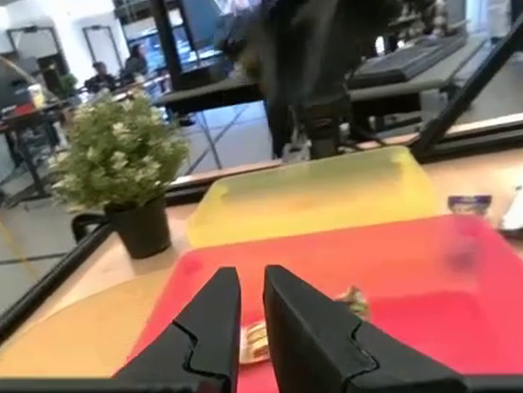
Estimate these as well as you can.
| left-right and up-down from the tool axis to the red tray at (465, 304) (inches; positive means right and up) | [+7.6, -5.4] |
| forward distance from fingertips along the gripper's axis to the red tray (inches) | 7.9 |
